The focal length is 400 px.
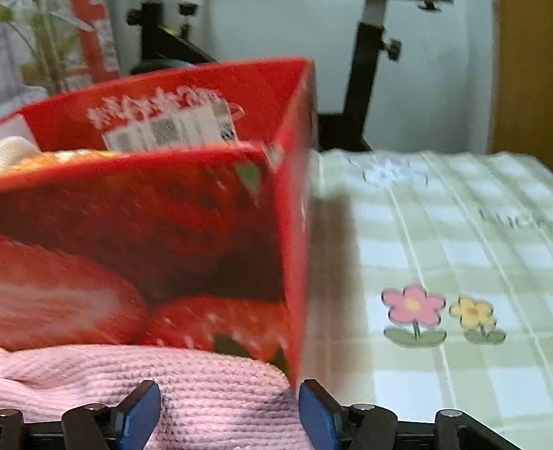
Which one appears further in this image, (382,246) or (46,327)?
(382,246)

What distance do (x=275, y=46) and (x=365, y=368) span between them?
3.871ft

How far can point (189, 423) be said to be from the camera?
13.8 centimetres

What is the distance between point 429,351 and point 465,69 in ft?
3.587

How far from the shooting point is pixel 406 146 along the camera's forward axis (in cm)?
121.7

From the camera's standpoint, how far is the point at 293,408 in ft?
0.466

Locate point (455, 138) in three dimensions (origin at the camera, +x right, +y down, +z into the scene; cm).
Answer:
(55.5, -28.3, 114.4)

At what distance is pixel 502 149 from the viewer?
0.559m

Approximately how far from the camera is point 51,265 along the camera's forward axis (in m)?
0.152

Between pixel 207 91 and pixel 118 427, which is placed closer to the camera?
pixel 118 427

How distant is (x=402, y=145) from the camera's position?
1218mm

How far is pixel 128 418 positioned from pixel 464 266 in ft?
0.823

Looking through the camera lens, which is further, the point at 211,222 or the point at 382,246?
the point at 382,246

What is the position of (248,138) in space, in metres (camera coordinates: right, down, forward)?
(-0.023, -0.075, 0.344)

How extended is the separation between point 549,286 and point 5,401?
351 mm

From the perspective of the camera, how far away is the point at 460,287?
0.247m

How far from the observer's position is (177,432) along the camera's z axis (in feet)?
0.450

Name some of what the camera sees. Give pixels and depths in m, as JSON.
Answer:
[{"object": "exercise bike", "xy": [377, 26], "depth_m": 0.813}]
